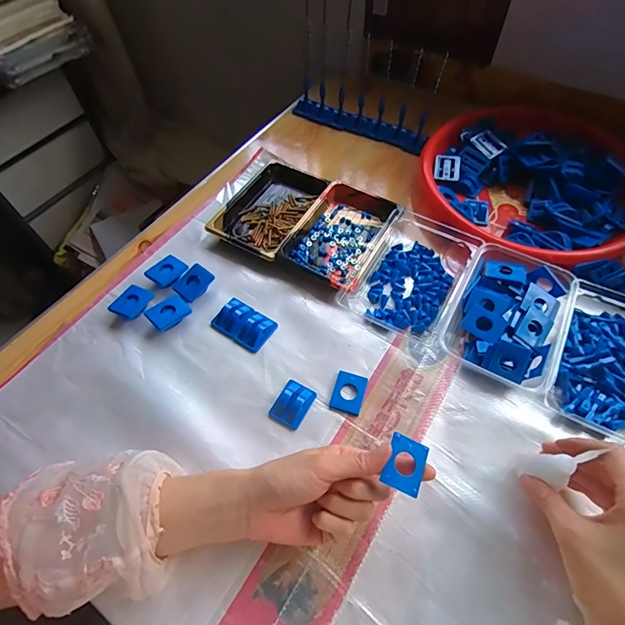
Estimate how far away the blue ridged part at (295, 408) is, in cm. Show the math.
Edge pixels: (304, 385), (280, 424)
True size ~ 4.6 cm
Size in the image = sqrt((304 - 280)**2 + (424 - 385)**2) = 46 px
Focal length ~ 390 px
Depth = focal length * true size / size in the image = 390 * 4.6 / 46 = 39.0 cm
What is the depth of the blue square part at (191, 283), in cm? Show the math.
Edge pixels: (207, 270), (181, 297)
True size ~ 4.6 cm
Size in the image = sqrt((207 - 181)**2 + (297 - 270)**2) = 37 px
Depth = focal length * true size / size in the image = 390 * 4.6 / 37 = 48.5 cm
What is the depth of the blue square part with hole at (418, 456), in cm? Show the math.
Edge pixels: (413, 440), (397, 490)
True size ~ 4.2 cm
Size in the image = sqrt((413 - 397)**2 + (490 - 440)**2) = 52 px
Depth = focal length * true size / size in the image = 390 * 4.2 / 52 = 31.5 cm
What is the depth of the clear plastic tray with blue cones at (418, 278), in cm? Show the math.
Edge pixels: (437, 223), (383, 336)
True size ~ 15.2 cm
Size in the image = sqrt((437 - 383)**2 + (336 - 223)**2) = 125 px
Depth = focal length * true size / size in the image = 390 * 15.2 / 125 = 47.4 cm
